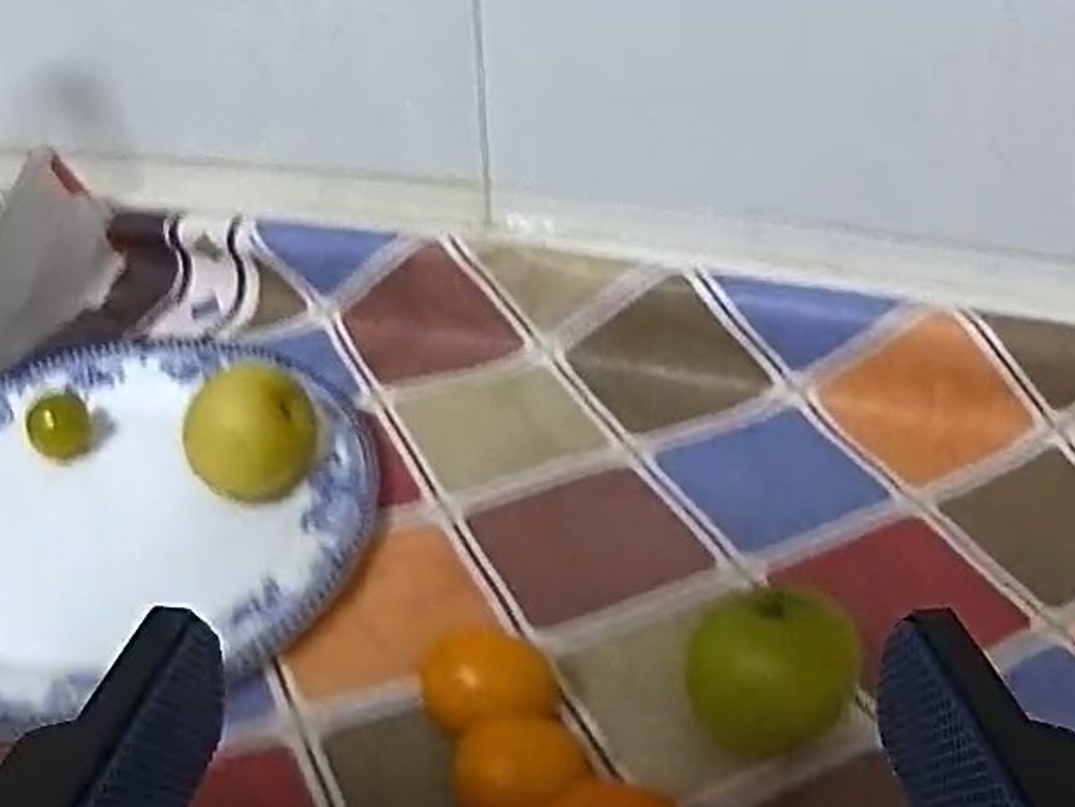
Could a parallel gripper set to 3 centimeters close around the green apple at pixel (253,413)? Answer in JSON. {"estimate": false}
What is the depth value of the green fruit at pixel (778,652) (centimeters)? Answer in JSON. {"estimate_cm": 26.6}
Distance from the green fruit at pixel (778,652) to the green apple at pixel (253,413) (centimeters)? Answer in JSON. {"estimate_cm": 19.9}
What gripper opening do I need for the green fruit at pixel (778,652) (centimeters)? Answer in JSON. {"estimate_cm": 4.8}
Depth estimate for the green apple at pixel (253,413), please. (Unit: centimeters) Answer in JSON. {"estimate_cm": 36.4}
